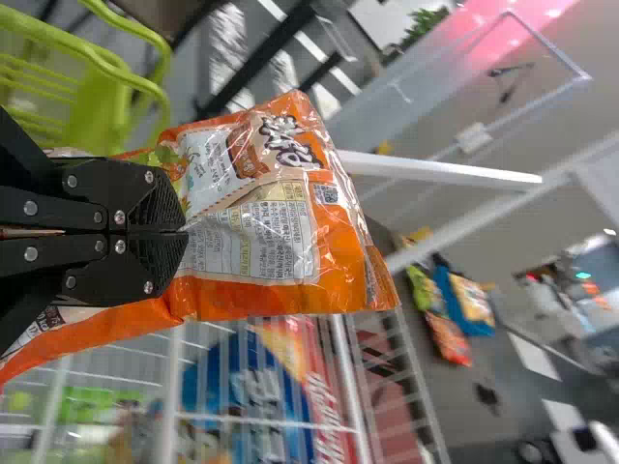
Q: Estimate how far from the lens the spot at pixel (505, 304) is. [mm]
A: Approximately 5844mm
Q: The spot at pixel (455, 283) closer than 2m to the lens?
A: Yes
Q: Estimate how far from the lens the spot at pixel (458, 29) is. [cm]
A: Approximately 171.0cm
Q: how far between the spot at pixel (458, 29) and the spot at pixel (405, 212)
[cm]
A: Approximately 86.2cm
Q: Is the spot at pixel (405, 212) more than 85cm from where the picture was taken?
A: Yes
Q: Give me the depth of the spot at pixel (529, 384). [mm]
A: Approximately 4767mm
